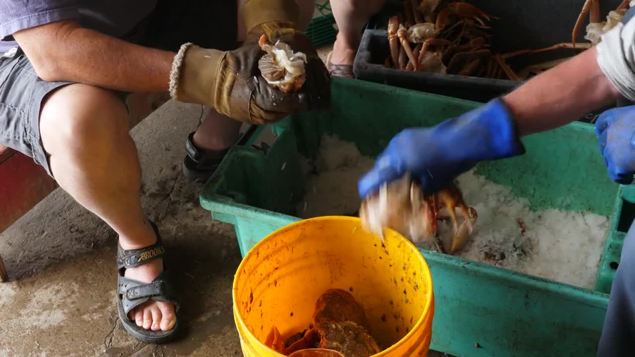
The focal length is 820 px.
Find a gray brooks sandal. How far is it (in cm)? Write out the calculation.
Position in the image: (143, 290)
Edges: (150, 223), (150, 342)
Size in pixels = 342 − 223 = 119 px
Physical size ≈ 22.1 cm
Depth = focal length × physical size / size in pixels = 820 × 22.1 / 119 = 152.3 cm
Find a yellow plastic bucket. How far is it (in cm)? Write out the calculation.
Position in the image: (326, 267)
Edges: (234, 279), (432, 292)
Size in pixels = √((432 − 234)² + (292 − 279)²) = 198 px
Physical size ≈ 31.3 cm
Depth = focal length × physical size / size in pixels = 820 × 31.3 / 198 = 129.6 cm
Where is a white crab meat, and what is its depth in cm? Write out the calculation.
Position in the image: (282, 65)
Edges: (260, 40), (300, 87)
Size in pixels = √((300 − 260)² + (87 − 40)²) = 62 px
Physical size ≈ 9.9 cm
Depth = focal length × physical size / size in pixels = 820 × 9.9 / 62 = 130.9 cm
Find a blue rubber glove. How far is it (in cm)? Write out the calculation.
Position in the image: (446, 149)
Edges: (358, 181), (515, 125)
Size in pixels = √((515 − 358)² + (181 − 125)²) = 167 px
Physical size ≈ 21.9 cm
Depth = focal length × physical size / size in pixels = 820 × 21.9 / 167 = 107.5 cm
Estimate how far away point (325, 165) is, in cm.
173.1
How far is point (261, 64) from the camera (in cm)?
130.8
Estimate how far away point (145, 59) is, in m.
1.319
